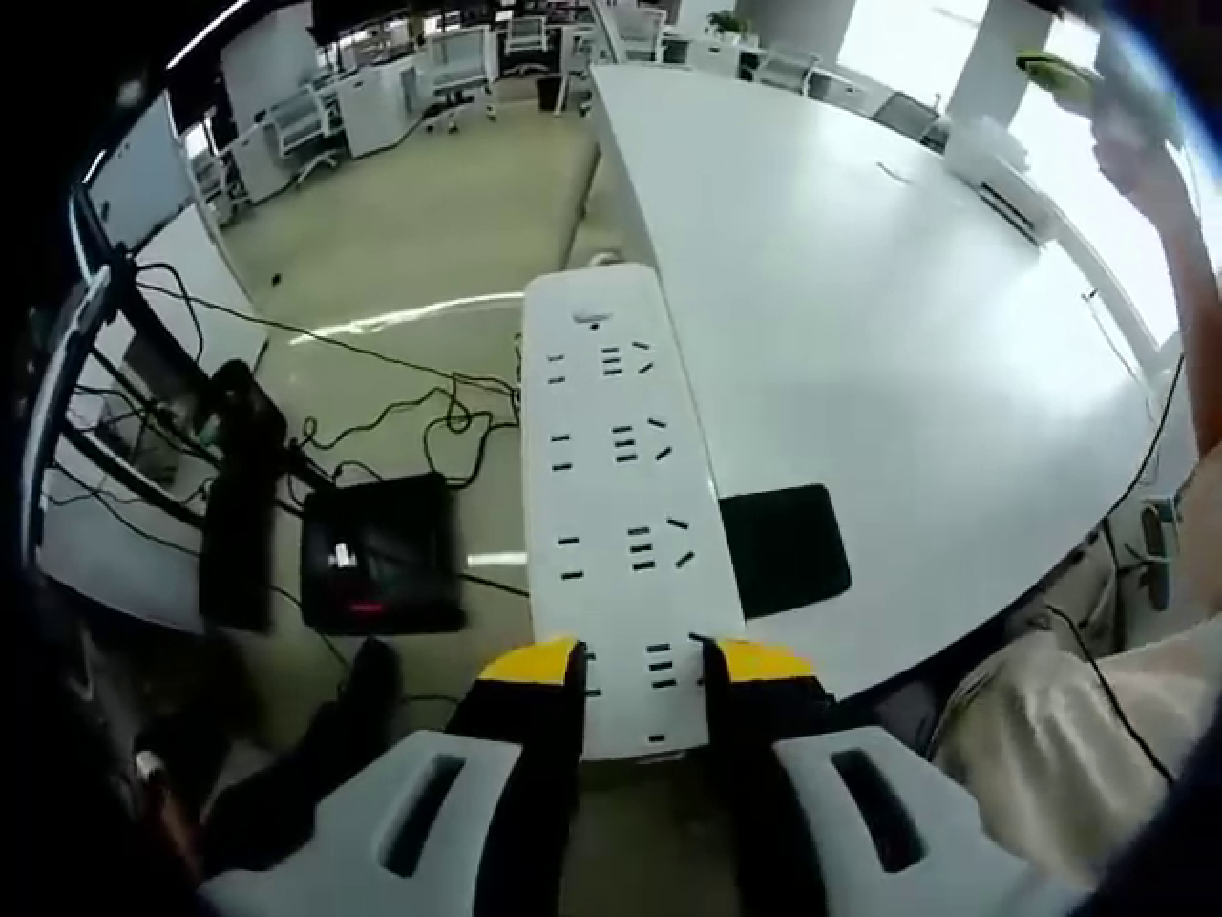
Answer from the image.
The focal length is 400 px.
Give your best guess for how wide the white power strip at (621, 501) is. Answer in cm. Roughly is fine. 7
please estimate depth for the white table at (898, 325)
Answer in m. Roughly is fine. 0.23
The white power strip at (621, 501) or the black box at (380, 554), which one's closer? white power strip
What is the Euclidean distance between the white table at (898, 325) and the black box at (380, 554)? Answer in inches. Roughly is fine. 40
